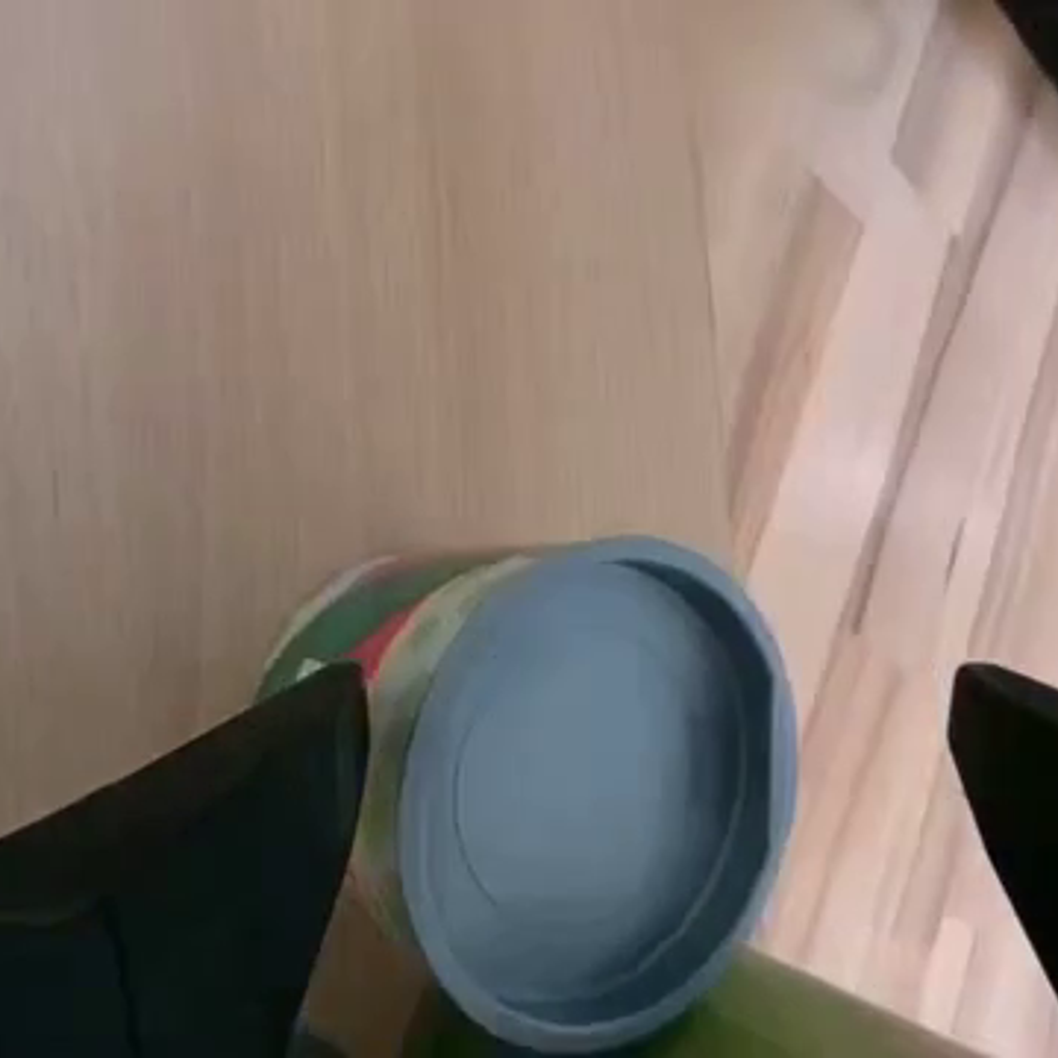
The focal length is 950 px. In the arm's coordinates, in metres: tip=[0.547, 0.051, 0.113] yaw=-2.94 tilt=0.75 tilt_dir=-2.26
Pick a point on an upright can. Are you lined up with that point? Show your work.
Upright can: at (589, 789)
Going straight down, the gripper lands at: (555, 684)
Error right in the picture ≈ 0.006 m
Error up in the picture ≈ -0.015 m
Picture right, in the arm's axes = (cos(yaw), sin(yaw)) = (cos(-2.94), sin(-2.94)) = (-0.980, -0.200)
Picture up, in the arm's axes = (-sin(yaw), cos(yaw)) = (0.200, -0.980)
Move = error right × picture right + error up × picture up = 0.006 × (-0.980, -0.200) + (-0.015) × (0.200, -0.980) = (-0.009, 0.013) m
Goal = tip + move = (0.547, 0.051) + (-0.009, 0.013) = (0.538, 0.064) m
Length of the move = √((-0.009)² + 0.013²) = 0.016 m
Lined up (within 0.02 m)? 0.016 < 0.02, so yes
